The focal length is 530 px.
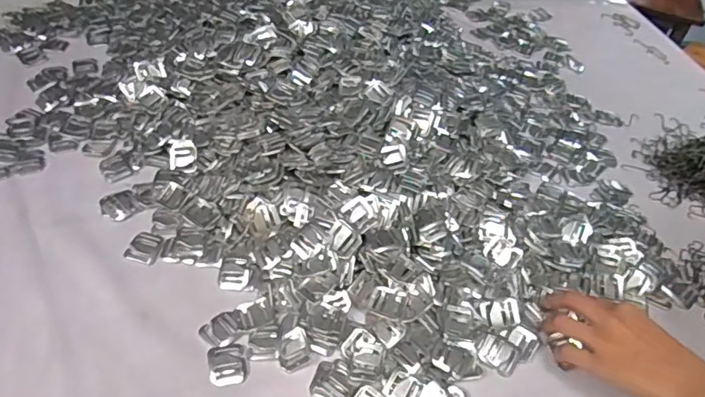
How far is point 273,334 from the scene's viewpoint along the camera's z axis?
0.48 metres

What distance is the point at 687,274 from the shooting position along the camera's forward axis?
0.57 m

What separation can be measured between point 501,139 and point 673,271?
240 mm

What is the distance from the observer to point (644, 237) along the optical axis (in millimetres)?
596

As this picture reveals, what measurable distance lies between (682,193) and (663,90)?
0.711 feet

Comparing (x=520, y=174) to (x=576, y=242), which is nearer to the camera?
(x=576, y=242)

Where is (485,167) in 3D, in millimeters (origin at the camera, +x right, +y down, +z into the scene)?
(158, -37, 623)

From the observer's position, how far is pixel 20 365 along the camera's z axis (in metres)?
0.44

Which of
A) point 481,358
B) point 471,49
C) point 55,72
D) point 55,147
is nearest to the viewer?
point 481,358

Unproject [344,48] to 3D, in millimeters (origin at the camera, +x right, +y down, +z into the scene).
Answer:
(-10, -193, 678)

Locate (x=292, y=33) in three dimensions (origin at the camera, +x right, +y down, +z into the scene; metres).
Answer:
(-0.079, -0.217, 0.692)

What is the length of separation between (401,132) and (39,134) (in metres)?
0.42

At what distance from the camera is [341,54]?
0.67 meters

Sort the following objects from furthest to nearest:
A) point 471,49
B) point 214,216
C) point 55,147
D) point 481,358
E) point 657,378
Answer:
point 471,49, point 55,147, point 214,216, point 481,358, point 657,378

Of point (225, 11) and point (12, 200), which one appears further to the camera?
point (225, 11)

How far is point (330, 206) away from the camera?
53.6cm

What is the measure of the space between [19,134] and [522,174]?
1.929ft

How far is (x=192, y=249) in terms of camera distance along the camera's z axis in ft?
1.73

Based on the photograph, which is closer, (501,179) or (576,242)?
(576,242)

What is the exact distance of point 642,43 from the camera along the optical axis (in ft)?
2.86

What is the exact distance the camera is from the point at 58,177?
579mm

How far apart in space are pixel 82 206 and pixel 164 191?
86mm

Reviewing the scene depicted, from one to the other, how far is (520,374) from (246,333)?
0.25 metres
